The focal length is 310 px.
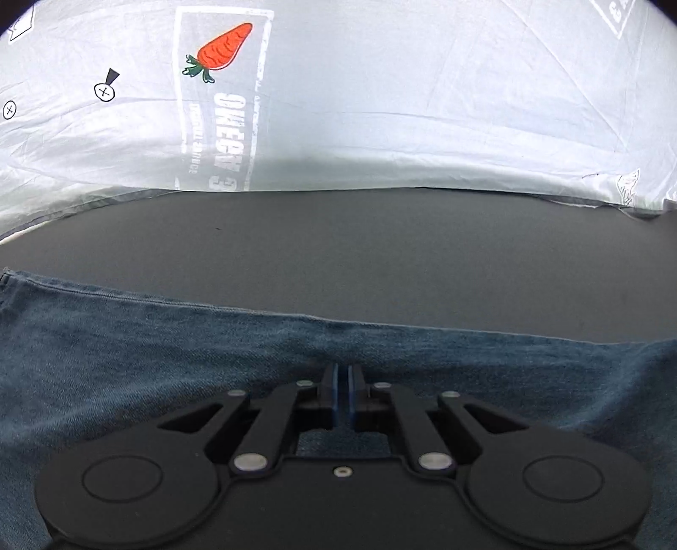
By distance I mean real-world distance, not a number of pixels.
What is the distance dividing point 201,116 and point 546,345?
333 mm

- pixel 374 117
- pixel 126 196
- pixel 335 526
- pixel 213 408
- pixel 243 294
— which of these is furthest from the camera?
pixel 126 196

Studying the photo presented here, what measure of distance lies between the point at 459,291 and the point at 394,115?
0.17 m

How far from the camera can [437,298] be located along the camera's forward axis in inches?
8.78

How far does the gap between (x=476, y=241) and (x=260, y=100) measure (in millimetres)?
236

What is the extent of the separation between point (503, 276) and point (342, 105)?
20.5cm

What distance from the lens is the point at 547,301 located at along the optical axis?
226 mm

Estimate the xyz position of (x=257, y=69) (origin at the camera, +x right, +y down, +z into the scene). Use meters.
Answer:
(-0.073, -0.185, 0.205)

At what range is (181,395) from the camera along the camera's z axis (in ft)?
0.42

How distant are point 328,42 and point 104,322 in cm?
25.7

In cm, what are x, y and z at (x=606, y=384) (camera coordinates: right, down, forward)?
(15.7, 5.5, 13.5)

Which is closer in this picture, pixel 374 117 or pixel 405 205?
pixel 374 117

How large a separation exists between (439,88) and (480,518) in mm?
294

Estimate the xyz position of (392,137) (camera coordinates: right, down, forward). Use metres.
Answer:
(0.044, -0.152, 0.278)

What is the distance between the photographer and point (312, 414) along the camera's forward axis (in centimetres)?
9.2

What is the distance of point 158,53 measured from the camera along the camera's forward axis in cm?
17.5

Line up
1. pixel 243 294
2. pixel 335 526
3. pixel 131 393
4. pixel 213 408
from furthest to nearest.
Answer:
pixel 243 294 → pixel 131 393 → pixel 213 408 → pixel 335 526

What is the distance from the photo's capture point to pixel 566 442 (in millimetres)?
53

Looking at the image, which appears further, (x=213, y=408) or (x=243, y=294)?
(x=243, y=294)

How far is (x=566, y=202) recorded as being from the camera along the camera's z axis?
35.4cm

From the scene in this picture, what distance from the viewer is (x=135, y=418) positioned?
114 mm

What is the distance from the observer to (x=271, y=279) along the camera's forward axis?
229 millimetres
